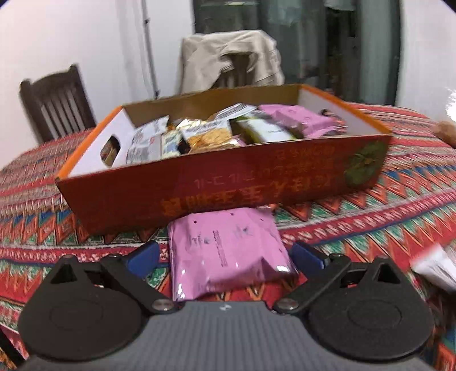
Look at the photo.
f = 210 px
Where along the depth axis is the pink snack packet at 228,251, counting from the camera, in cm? 13.4 cm
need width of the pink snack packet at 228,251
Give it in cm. 8.2 cm
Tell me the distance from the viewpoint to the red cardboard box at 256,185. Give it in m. 0.168 m
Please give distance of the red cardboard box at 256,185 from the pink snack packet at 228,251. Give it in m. 0.059 m
